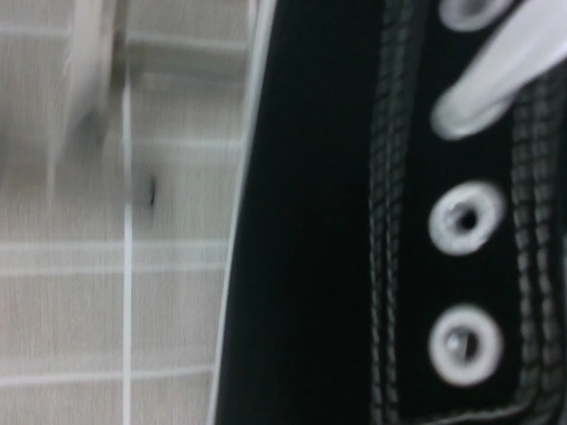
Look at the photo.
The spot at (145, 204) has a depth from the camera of 8 in.
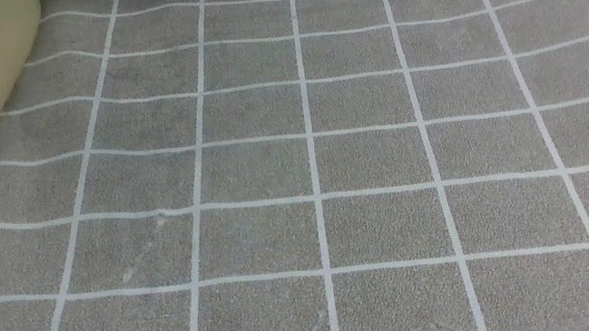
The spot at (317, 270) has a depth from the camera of 12 in.
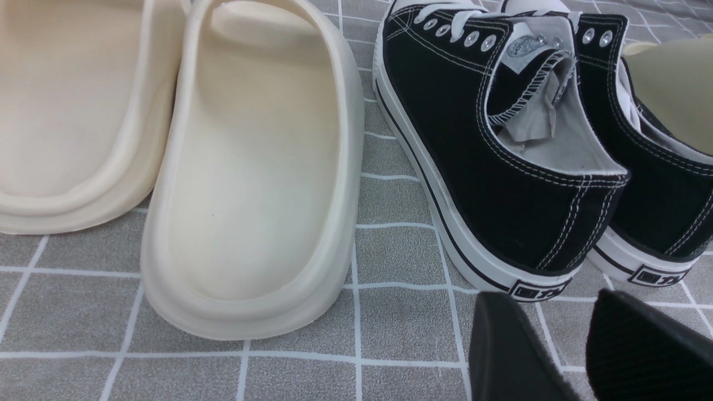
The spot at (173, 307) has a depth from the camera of 7 in.
